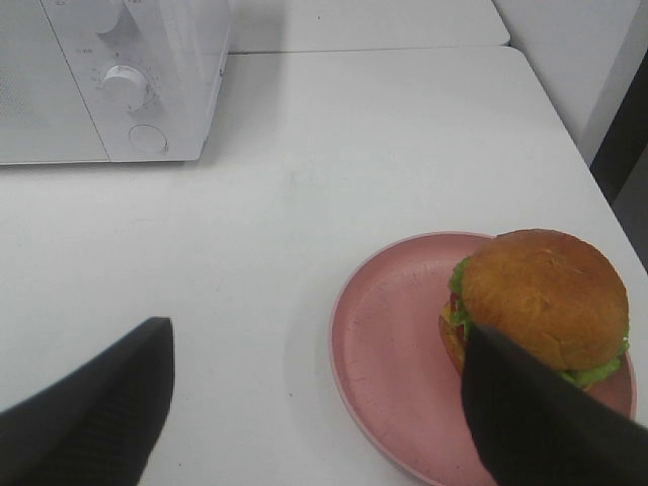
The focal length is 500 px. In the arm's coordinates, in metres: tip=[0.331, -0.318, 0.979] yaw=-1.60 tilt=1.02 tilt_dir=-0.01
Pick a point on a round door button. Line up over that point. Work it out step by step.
Round door button: pixel (145, 137)
Going straight down, the gripper lands: below the image
Offset right in the image ≈ -0.175 m
Offset up in the image ≈ 0.329 m
Image right, in the arm's axes = (cos(yaw), sin(yaw)) = (cos(-1.60), sin(-1.60)) = (-0.029, -1.000)
Image up, in the arm's axes = (-sin(yaw), cos(yaw)) = (1.000, -0.029)
Move = offset right × image right + offset up × image up = -0.175 × (-0.029, -1.000) + 0.329 × (1.000, -0.029) = (0.334, 0.165) m
New position = tip + move = (0.331, -0.318) + (0.334, 0.165) = (0.665, -0.153) m
Distance to move = √(0.334² + 0.165²) = 0.373 m
Already lined up (within 0.02 m)? 0.373 ≥ 0.02, so no
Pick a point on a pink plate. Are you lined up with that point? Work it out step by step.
Pink plate: pixel (397, 379)
Going straight down, the gripper lands: below the image
Offset right in the image ≈ 0.051 m
Offset up in the image ≈ 0.087 m
Image right, in the arm's axes = (cos(yaw), sin(yaw)) = (cos(-1.60), sin(-1.60)) = (-0.029, -1.000)
Image up, in the arm's axes = (-sin(yaw), cos(yaw)) = (1.000, -0.029)
Move = offset right × image right + offset up × image up = 0.051 × (-0.029, -1.000) + 0.087 × (1.000, -0.029) = (0.086, -0.054) m
New position = tip + move = (0.331, -0.318) + (0.086, -0.054) = (0.417, -0.372) m
Distance to move = √(0.086² + (-0.054)²) = 0.102 m
Lined up (within 0.02 m)? 0.102 ≥ 0.02, so no
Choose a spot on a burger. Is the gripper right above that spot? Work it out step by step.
Burger: pixel (537, 284)
Going straight down, the gripper lands: below the image
Offset right in the image ≈ 0.128 m
Offset up in the image ≈ 0.109 m
Image right, in the arm's axes = (cos(yaw), sin(yaw)) = (cos(-1.60), sin(-1.60)) = (-0.029, -1.000)
Image up, in the arm's axes = (-sin(yaw), cos(yaw)) = (1.000, -0.029)
Move = offset right × image right + offset up × image up = 0.128 × (-0.029, -1.000) + 0.109 × (1.000, -0.029) = (0.105, -0.131) m
New position = tip + move = (0.331, -0.318) + (0.105, -0.131) = (0.436, -0.449) m
Distance to move = √(0.105² + (-0.131)²) = 0.168 m
Lined up (within 0.02 m)? 0.168 ≥ 0.02, so no
